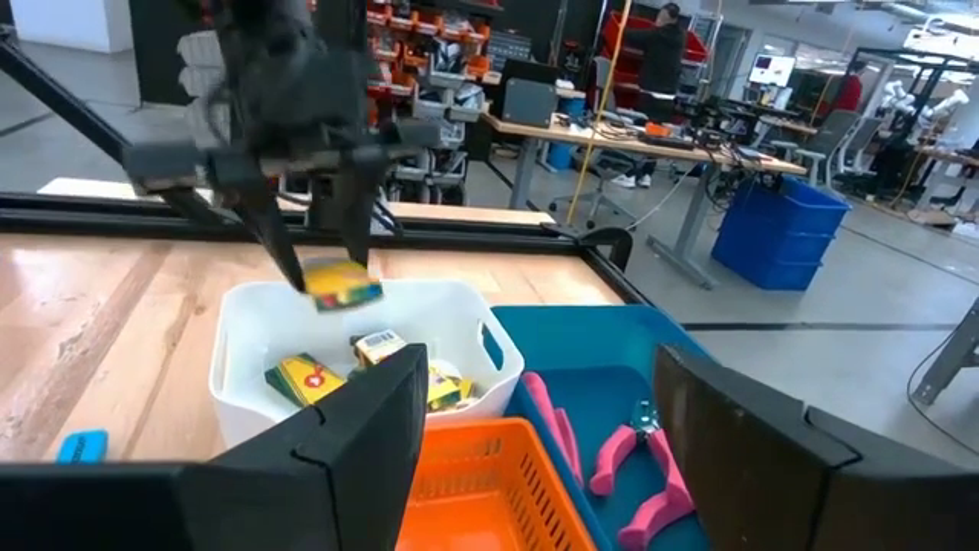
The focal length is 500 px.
1. How far is it, along the gripper's heading, from the fingertips to the orange tray at (487,499)?
Estimated 16.1cm.
2. How far is the orange tray at (487,499) displaced vertically from the end effector's aim, in the end effector frame?
Estimate: 19.9cm down.
3. Compared with the jaws, is the orange tray at (487,499) on the left or the right?
Hmm, left.
